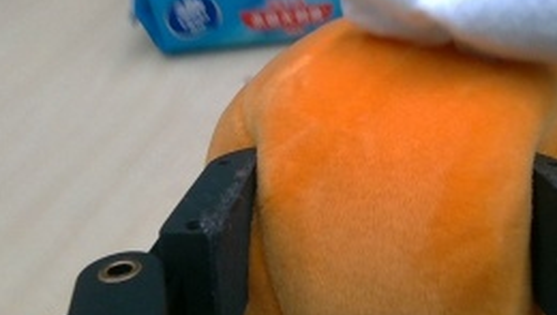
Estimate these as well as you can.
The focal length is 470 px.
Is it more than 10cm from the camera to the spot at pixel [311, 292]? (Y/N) N.
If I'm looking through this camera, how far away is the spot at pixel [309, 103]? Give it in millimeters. 89mm.
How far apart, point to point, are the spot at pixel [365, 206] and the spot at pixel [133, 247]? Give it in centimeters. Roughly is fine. 18cm.
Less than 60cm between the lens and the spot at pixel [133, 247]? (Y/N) Y.
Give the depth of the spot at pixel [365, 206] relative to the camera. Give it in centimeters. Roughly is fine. 8cm.
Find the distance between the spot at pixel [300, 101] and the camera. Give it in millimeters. 90mm.
